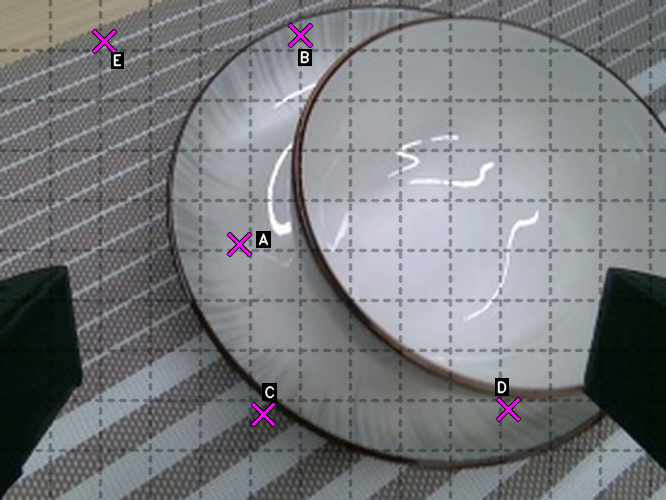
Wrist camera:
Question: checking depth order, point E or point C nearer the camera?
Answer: point C

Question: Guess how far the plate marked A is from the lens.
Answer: 19.5 centimeters

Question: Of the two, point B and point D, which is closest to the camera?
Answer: point D

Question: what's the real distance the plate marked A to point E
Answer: 12.5 centimeters

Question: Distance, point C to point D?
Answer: 8.3 centimeters

